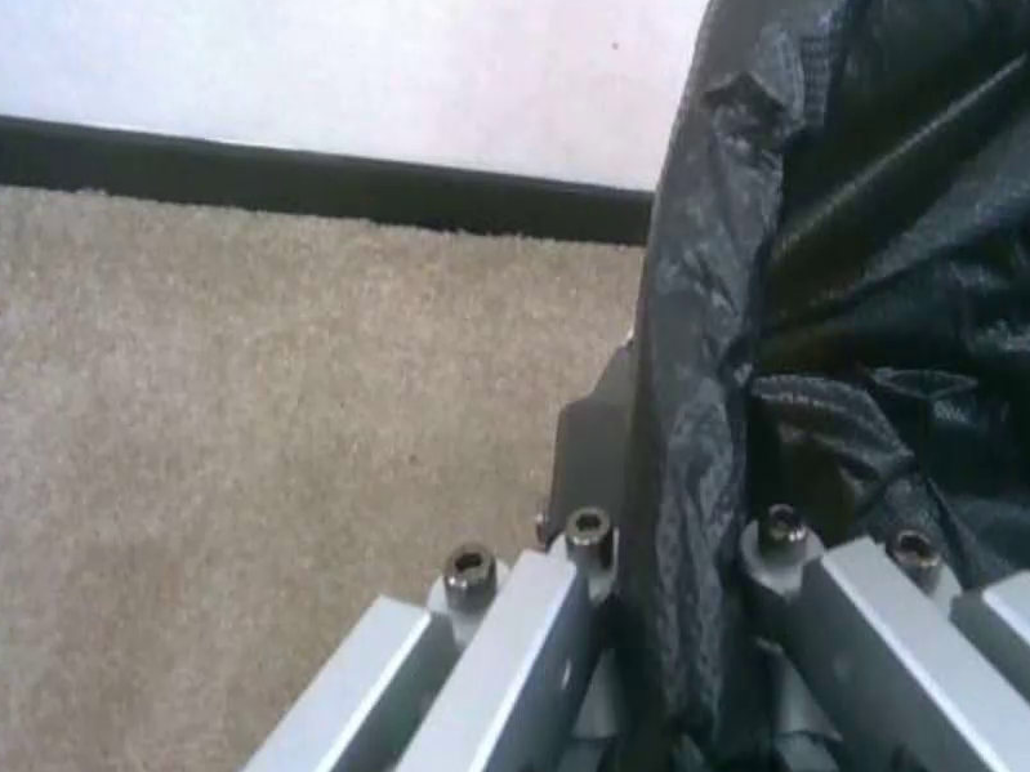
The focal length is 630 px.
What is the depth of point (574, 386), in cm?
56.6
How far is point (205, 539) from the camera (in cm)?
43.8
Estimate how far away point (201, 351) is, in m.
0.506
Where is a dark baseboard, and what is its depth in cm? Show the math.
Position in the image: (34, 152)
Opposite edges: (314, 214), (320, 153)
Apparent size = sqrt((320 - 314)^2 + (214 - 153)^2) = 61 px
True size: about 5.3 cm
Distance from the camera = focal length * true size / apparent size = 630 * 5.3 / 61 = 54.7 cm
